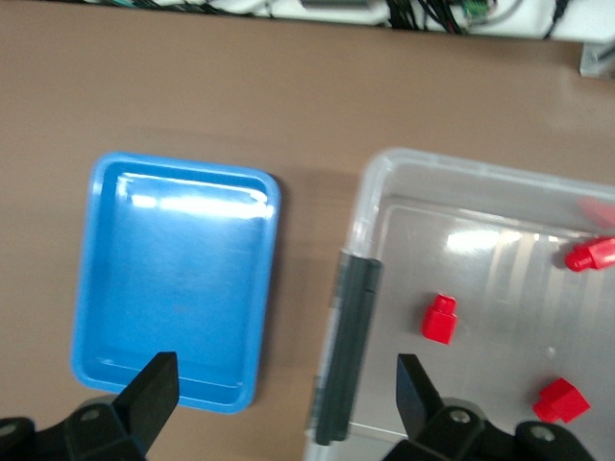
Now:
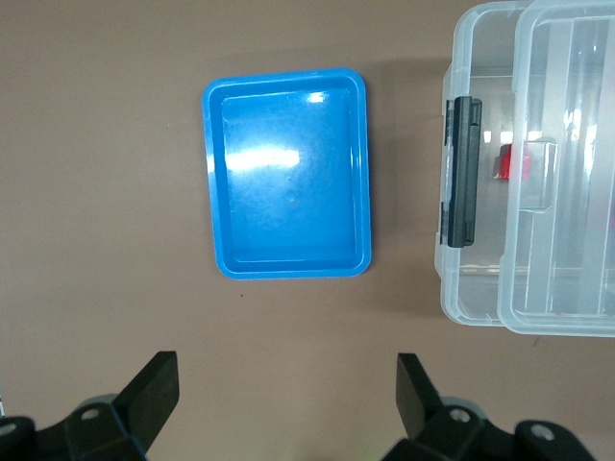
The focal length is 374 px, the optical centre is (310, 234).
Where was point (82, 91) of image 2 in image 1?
out of view
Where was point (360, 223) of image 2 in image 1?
[248, 351]
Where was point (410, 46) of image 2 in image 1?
[342, 159]
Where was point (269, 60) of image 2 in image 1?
[182, 141]
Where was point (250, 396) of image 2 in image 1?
out of view
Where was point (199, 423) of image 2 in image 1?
out of view
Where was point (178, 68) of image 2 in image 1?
[79, 128]
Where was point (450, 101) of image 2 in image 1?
[346, 255]
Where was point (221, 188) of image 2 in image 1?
[97, 272]
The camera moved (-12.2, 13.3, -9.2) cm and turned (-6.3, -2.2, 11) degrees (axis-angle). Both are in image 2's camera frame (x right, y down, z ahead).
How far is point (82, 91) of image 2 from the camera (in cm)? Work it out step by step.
Same point in image 1: out of view, so can't triangulate
Estimated depth ~ 64.7 cm
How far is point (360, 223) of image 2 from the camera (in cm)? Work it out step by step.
Same point in image 1: (248, 351)
Lens distortion: small
Corrected for the turn = (248, 351) rotated by (6.3, 2.2, -11) degrees = (283, 315)
Parallax in y = 315 - 223 = 92 px
Pixels from centre = 315 - 234 = 81 px
Depth = (focal length * move down - pixels from centre * move ahead) / parallax = (374 * 13.3 - 81 * (-9.2)) / 92 = (4974.2 - (-745.2)) / 92 = 5719.4 / 92 = 62.2 cm
